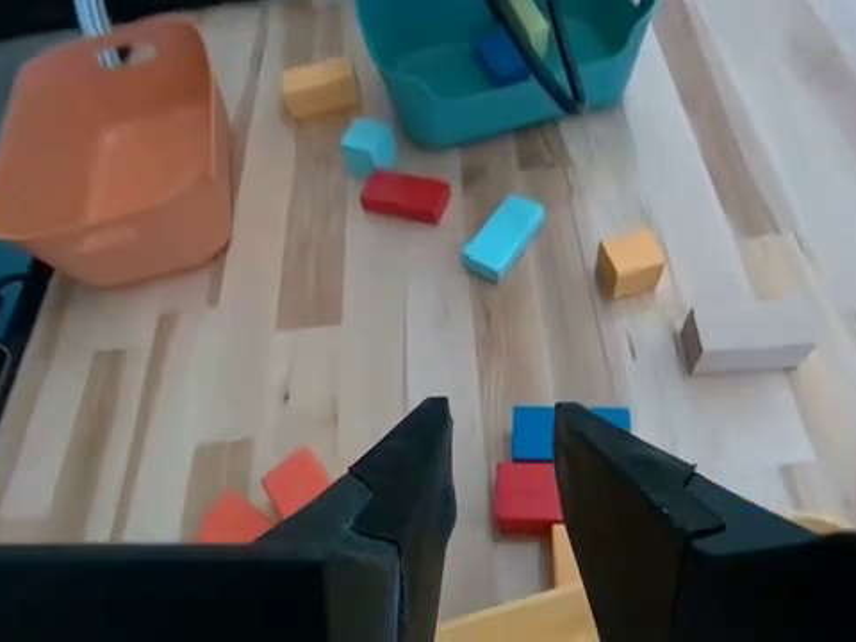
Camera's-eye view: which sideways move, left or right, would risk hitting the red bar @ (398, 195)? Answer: Left
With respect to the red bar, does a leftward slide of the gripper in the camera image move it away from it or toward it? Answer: Toward it
